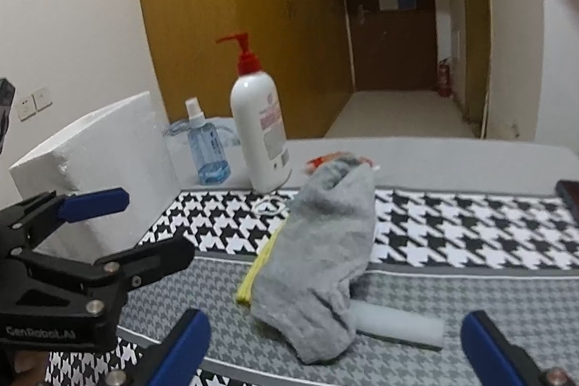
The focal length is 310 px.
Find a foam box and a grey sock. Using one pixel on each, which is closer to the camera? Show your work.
Foam box: pixel (116, 145), depth ~ 28.7 cm
Grey sock: pixel (301, 289), depth ~ 21.3 cm
Comparison: 21.3 < 28.7
Closer to the camera: grey sock
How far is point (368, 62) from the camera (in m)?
3.396
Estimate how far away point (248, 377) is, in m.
0.190
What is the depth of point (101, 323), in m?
0.088
